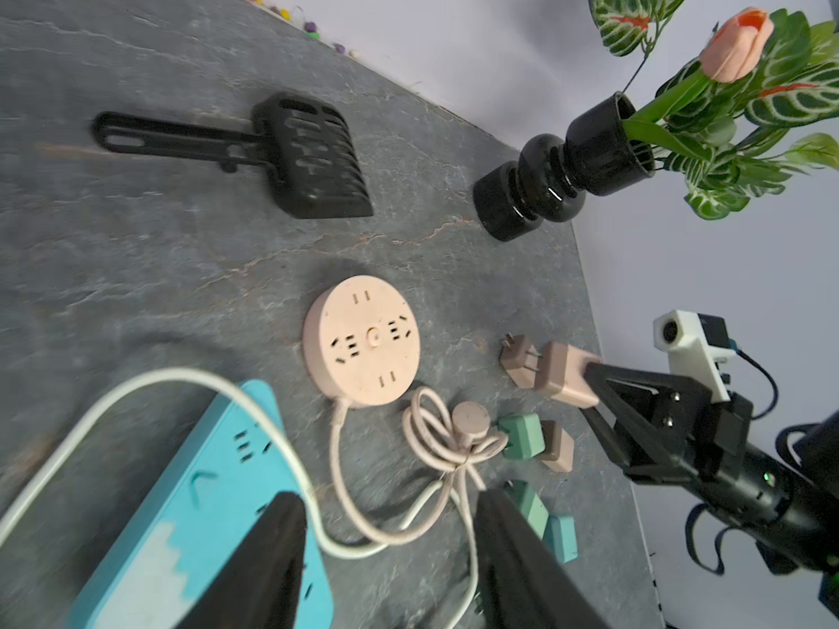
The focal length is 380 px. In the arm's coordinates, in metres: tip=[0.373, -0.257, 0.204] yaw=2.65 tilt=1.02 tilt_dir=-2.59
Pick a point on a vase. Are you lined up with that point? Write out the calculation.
Vase: at (535, 190)
Going straight down, the gripper lands at: (383, 510)
Error right in the picture ≈ 0.305 m
Error up in the picture ≈ 0.273 m
Picture right, in the arm's axes = (cos(yaw), sin(yaw)) = (cos(2.65), sin(2.65)) = (-0.882, 0.472)
Picture up, in the arm's axes = (-sin(yaw), cos(yaw)) = (-0.472, -0.882)
Move = error right × picture right + error up × picture up = 0.305 × (-0.882, 0.472) + 0.273 × (-0.472, -0.882) = (-0.398, -0.097) m
Goal = tip + move = (0.373, -0.257) + (-0.398, -0.097) = (-0.025, -0.354) m
Length of the move = √((-0.398)² + (-0.097)²) = 0.410 m
Lined up (within 0.02 m)? 0.410 ≥ 0.02, so no
